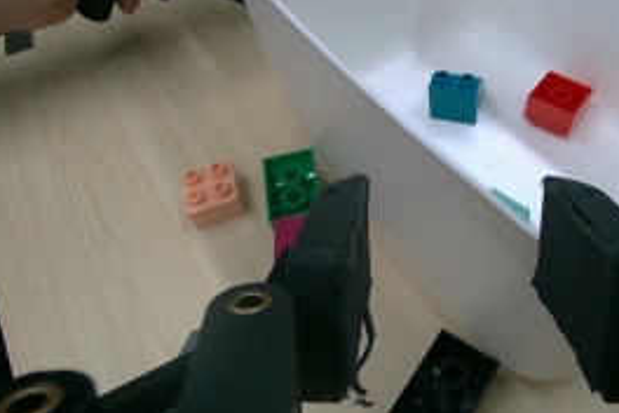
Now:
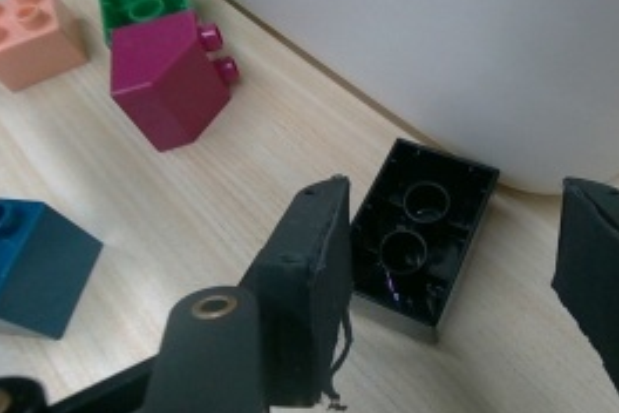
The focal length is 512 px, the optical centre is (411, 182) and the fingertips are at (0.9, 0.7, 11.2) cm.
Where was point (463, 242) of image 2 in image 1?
[476, 395]
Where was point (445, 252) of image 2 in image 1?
[464, 405]
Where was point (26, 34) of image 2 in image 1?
[217, 200]
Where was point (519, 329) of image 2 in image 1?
out of view
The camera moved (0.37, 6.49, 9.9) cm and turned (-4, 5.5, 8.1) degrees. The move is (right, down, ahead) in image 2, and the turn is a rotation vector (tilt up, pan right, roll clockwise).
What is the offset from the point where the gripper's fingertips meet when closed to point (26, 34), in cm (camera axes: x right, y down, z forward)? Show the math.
Match in image 1: (217, 200)
Lens distortion: small
Without the rotation = (217, 200) rotated by (4, -5.5, -8.1) degrees = (161, 196)
Parallax in y = 196 − 34 = 162 px
Pixels from centre = 196 − 182 = 14 px
Depth = (focal length × move down − pixels from centre × move ahead) / parallax = (512 × 6.49 − 14 × 9.9) / 162 = (3322.88 − 138.6) / 162 = 3184.28 / 162 = 19.7 cm
Right of the camera ≈ -15.0 cm
Down from the camera ≈ -5.8 cm
From the fingertips = (right, down, depth) − fingertips = (-15.0, -5.8, 19.7) − (0.9, 0.7, 11.2) = (-15.9, -6.5, 8.5) cm
Is that point where the fingertips would close? no
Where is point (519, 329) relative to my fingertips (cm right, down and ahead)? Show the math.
Match in image 1: out of view, so can't triangulate
Estimated depth ≈ 14.4 cm
Right of the camera = (x − centre x) × depth / focal length = (519 − 411) × 14.4 / 512 = 3.0 cm
Down from the camera = (y − centre y) × depth / focal length = (329 − 182) × 14.4 / 512 = 4.1 cm
From the fingertips = (right, down, depth) − fingertips = (3.0, 4.1, 14.4) − (0.9, 0.7, 11.2) = (2.1, 3.4, 3.2) cm
Is that point where the fingertips would close? no
